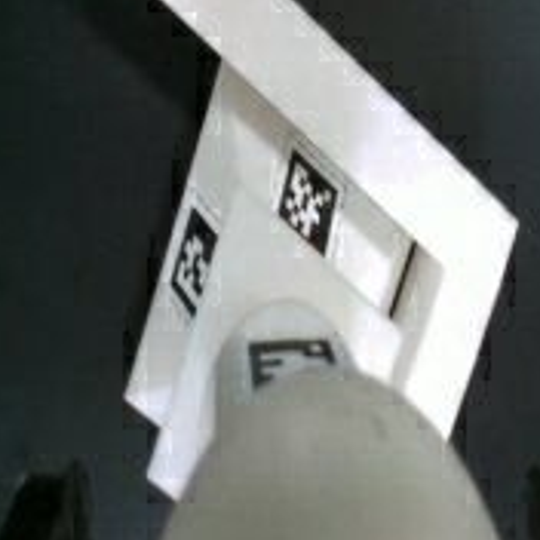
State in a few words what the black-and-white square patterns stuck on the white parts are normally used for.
Visual tracking and pose estimation
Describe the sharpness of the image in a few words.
Soft and slightly blurry
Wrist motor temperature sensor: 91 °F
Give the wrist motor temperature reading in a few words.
91 °F
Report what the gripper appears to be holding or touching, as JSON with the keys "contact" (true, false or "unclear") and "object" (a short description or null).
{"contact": "unclear", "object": null}
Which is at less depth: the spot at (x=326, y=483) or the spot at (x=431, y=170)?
Should be the spot at (x=326, y=483).
